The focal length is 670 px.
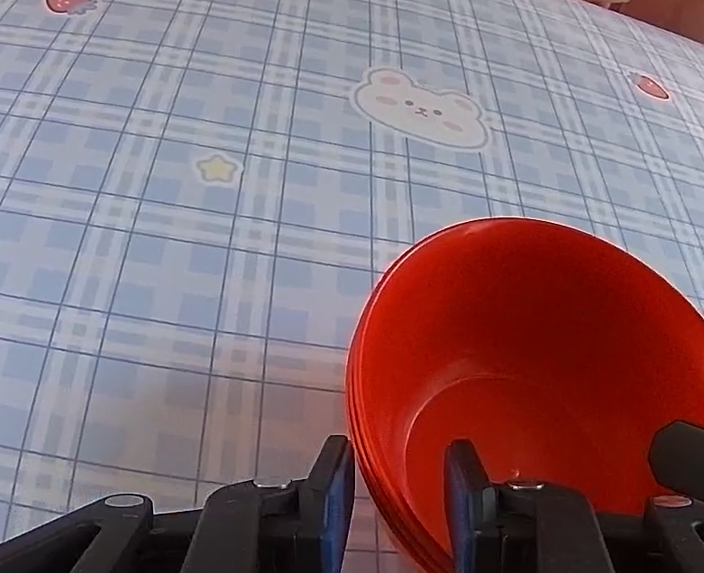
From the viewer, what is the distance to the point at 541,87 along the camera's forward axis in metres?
0.362

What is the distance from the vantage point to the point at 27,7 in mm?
302

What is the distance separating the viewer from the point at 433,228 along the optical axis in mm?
269

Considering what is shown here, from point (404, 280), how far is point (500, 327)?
0.043 meters

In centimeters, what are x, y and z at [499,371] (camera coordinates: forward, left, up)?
(19.9, -4.4, -2.6)

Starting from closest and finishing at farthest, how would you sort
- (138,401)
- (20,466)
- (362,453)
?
(362,453)
(20,466)
(138,401)

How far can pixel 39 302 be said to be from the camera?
20.4cm

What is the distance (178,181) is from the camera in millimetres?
252

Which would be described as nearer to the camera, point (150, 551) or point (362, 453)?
point (150, 551)

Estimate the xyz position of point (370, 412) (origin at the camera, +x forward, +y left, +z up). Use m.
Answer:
(0.147, -0.004, -0.028)

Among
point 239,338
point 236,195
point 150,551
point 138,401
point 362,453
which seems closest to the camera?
point 150,551

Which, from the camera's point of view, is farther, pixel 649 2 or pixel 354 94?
pixel 649 2

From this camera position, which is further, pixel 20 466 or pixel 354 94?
pixel 354 94

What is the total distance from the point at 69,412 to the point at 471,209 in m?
0.179

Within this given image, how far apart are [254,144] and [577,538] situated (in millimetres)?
224

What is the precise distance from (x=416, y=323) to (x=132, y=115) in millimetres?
163

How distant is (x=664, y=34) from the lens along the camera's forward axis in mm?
489

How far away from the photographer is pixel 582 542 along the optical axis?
0.081 m

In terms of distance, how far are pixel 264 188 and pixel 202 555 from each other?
196mm

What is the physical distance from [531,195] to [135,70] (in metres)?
0.190

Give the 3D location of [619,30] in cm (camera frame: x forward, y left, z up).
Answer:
(45.8, -20.1, 19.6)

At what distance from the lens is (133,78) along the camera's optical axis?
28.4 centimetres

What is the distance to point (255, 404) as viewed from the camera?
20.3 cm
